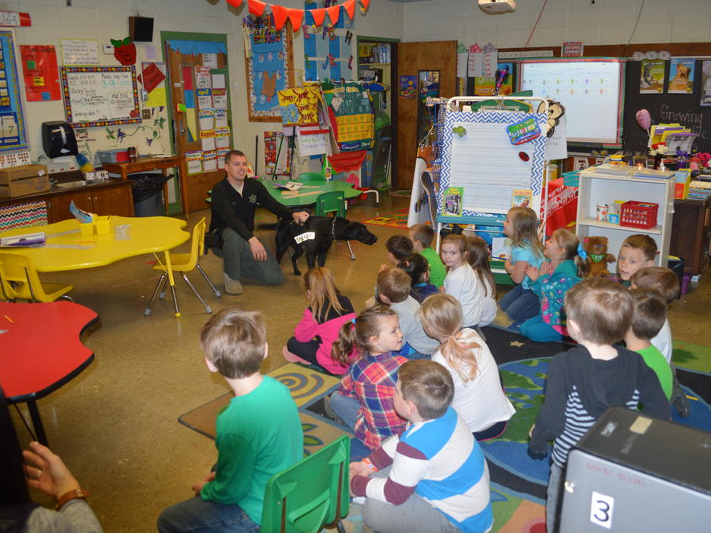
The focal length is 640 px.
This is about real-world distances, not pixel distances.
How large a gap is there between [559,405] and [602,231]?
12.4ft

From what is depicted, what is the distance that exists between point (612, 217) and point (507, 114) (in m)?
1.26

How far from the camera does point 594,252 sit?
4.93 metres

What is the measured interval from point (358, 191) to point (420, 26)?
185 inches

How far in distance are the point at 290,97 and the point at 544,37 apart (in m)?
3.91

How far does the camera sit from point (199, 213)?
8974 millimetres

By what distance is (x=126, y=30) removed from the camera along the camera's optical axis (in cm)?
788

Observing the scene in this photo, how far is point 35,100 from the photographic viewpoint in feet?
23.6

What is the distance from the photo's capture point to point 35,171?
6793 mm

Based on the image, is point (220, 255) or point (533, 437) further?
point (220, 255)

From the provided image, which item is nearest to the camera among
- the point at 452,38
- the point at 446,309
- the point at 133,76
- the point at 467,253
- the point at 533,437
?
the point at 533,437

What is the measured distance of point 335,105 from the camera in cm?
822

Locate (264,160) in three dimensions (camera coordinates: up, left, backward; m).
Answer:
(1.61, 1.39, -9.71)

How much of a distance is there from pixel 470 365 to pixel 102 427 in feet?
7.07

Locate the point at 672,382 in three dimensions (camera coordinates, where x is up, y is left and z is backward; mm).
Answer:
(-565, -1542, -3057)

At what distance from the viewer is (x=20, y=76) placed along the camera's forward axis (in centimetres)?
699

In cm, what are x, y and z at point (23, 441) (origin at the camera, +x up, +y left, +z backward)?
(-95, 180, -350)

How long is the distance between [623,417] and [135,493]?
258cm

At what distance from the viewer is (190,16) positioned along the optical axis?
856 centimetres

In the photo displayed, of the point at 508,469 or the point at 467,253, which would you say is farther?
the point at 467,253

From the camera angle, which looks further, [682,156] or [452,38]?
[452,38]

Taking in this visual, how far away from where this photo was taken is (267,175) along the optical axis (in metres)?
9.60

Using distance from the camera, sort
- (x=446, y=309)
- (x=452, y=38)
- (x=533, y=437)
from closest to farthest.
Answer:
(x=533, y=437)
(x=446, y=309)
(x=452, y=38)
